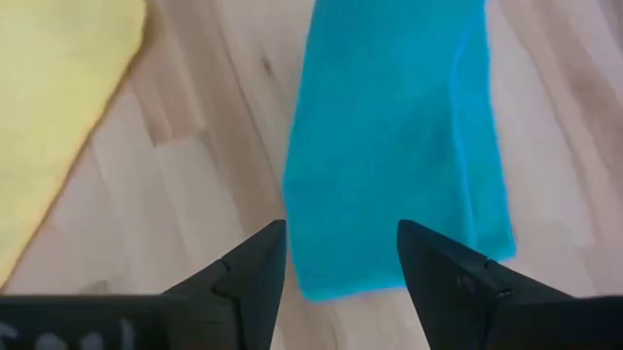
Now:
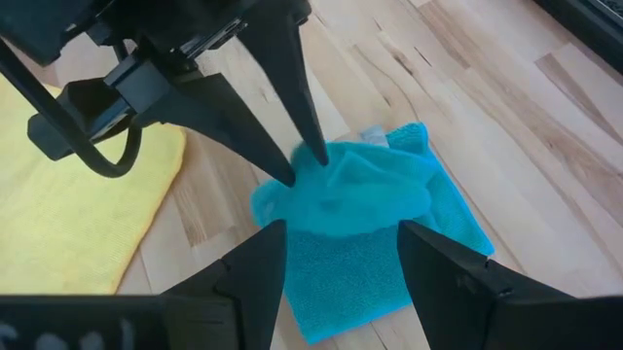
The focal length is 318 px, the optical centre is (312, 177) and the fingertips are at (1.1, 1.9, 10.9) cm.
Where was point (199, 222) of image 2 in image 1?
[163, 116]
